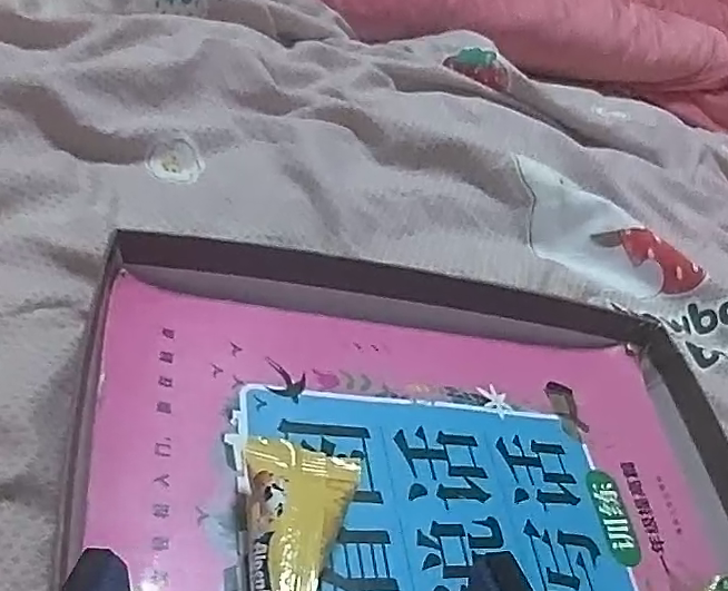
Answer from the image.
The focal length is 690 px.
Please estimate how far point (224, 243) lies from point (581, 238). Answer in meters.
~0.260 m.
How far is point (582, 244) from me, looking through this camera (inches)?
~17.8 in.
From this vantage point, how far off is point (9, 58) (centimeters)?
~39.0 cm.
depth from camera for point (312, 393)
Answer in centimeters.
~28.7 cm.
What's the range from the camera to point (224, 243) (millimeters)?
~298 mm.
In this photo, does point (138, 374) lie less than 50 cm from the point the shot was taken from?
Yes.
